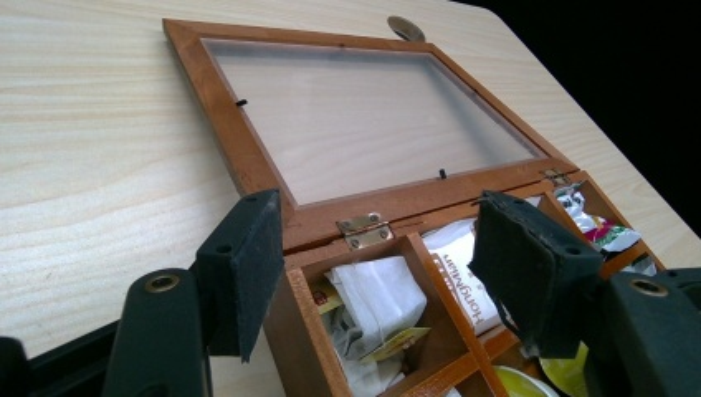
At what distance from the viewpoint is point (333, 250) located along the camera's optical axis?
0.15m

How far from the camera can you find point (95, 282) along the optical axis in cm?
15.2

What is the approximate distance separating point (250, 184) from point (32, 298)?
0.311 feet

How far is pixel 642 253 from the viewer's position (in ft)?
0.80

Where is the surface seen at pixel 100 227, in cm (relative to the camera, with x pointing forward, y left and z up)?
(16.4, 11.5, -1.4)

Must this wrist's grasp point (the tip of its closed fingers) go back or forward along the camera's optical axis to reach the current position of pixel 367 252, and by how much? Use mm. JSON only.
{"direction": "forward", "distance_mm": 46}

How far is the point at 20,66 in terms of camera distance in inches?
7.47

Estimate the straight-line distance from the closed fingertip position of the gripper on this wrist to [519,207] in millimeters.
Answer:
40

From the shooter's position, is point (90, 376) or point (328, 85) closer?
point (90, 376)

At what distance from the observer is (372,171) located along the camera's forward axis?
238 mm

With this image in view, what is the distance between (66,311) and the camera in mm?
142

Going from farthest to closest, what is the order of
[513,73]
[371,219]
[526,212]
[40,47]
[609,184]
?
1. [513,73]
2. [609,184]
3. [40,47]
4. [371,219]
5. [526,212]

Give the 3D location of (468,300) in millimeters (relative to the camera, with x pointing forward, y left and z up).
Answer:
(182, -61, -52)

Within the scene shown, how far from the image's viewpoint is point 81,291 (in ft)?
0.48

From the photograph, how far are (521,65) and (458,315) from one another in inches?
18.30

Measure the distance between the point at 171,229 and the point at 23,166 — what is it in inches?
2.76

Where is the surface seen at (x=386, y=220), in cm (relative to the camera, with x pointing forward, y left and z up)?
(16.9, -1.8, -1.1)

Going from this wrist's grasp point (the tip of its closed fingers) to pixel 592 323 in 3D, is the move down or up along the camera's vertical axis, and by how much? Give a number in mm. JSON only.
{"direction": "down", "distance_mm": 17}

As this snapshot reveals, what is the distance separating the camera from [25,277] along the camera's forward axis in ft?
0.47

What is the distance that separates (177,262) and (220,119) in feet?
0.24

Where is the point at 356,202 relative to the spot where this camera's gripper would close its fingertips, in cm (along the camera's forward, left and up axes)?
(5.9, 0.7, 0.4)

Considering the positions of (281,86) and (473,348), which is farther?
(281,86)

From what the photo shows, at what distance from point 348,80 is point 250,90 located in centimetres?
8.4

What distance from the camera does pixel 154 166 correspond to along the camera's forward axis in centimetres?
19.1

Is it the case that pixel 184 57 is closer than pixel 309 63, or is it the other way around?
pixel 184 57

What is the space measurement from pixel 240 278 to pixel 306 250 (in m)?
0.08

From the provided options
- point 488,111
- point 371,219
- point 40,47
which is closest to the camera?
point 371,219
